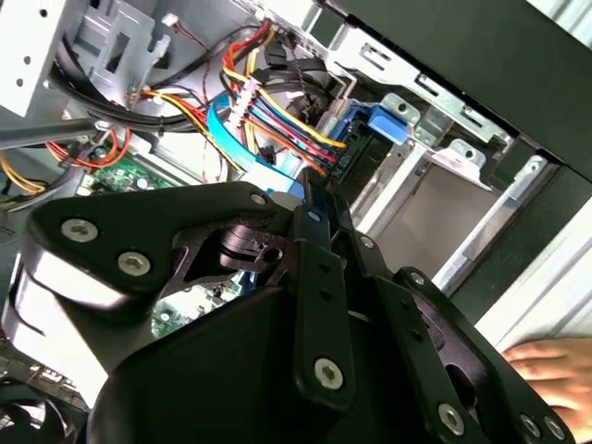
Quick check: how far is pixel 565,67 from pixel 87,67? I need it in meters. A rough figure will do. Answer in a sentence.
=> It's about 0.32 m.
Which object has the greater depth, pixel 87,67 or pixel 565,67? Tell me briefly.
=> pixel 87,67
Using depth, how far is pixel 274,155 from pixel 48,270? I need it in meters. A rough figure will do. Tell me briefly.
=> About 0.25 m, straight-line.
Which has the larger distance to the camera, pixel 281,115 or pixel 129,340? Answer in a sentence.
=> Pixel 281,115 is more distant.
farther from camera: pixel 48,270 or pixel 274,155? Answer in a sentence.
=> The farther one is pixel 274,155.
How far is it from pixel 281,115 over to pixel 334,338? I need it in meters. A rough figure will do. Tell me briefly.
=> Estimated: 0.11 m.
